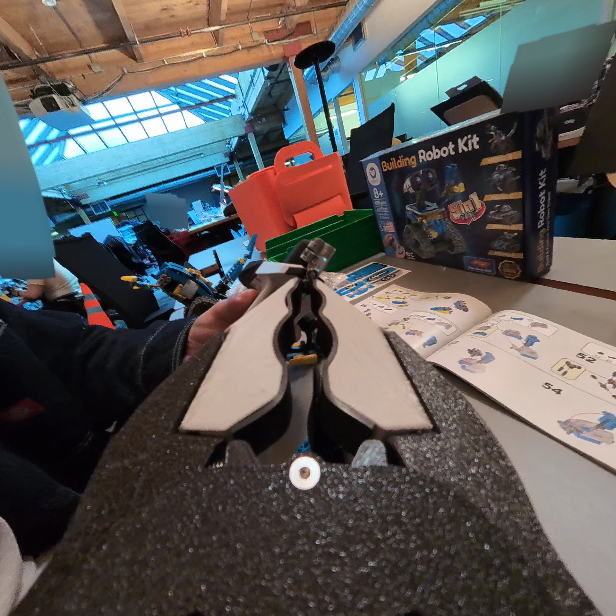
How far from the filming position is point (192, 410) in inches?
2.67

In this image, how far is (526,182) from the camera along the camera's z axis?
311 mm

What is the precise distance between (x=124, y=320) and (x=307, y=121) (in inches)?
201.50

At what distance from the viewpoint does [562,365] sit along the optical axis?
0.24 meters

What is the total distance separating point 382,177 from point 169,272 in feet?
1.50

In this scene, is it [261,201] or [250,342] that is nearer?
[250,342]

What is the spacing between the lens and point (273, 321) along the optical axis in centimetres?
10.0

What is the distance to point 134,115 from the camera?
5.00 m

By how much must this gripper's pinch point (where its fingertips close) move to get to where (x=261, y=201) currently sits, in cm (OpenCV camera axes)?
(-14.1, -30.8, 63.3)

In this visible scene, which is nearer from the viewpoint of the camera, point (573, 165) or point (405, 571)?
point (405, 571)

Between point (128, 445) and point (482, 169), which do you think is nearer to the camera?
point (128, 445)

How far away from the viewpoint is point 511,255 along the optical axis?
0.37m

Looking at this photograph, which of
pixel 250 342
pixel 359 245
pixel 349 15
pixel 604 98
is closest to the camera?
pixel 250 342

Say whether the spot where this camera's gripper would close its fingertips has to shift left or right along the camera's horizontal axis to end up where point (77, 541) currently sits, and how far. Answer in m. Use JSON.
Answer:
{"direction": "left", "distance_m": 0.040}

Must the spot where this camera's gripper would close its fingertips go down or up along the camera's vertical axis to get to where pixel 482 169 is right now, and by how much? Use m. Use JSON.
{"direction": "up", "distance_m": 0.170}

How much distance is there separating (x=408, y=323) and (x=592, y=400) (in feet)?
0.58

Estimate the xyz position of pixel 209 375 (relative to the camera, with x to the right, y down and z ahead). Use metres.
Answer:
(-0.030, 0.020, 0.078)

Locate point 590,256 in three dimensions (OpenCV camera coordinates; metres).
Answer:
(0.421, -0.077, 0.384)

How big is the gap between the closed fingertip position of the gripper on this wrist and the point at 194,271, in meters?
0.45

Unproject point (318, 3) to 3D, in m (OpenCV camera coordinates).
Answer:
(0.167, -4.727, 4.011)

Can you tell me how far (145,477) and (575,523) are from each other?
235mm

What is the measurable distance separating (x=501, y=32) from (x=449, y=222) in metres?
4.51

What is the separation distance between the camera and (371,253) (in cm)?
67.4

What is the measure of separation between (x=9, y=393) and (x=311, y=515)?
0.37 m

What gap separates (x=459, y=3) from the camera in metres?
3.49

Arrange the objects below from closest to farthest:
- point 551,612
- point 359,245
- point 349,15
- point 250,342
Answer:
point 551,612, point 250,342, point 359,245, point 349,15

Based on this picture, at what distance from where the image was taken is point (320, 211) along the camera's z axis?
2.663 ft
